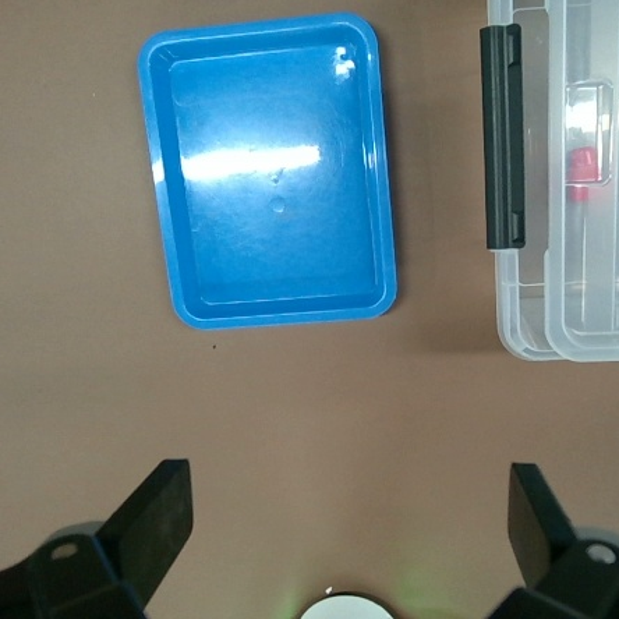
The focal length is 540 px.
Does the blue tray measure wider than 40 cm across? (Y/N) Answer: N
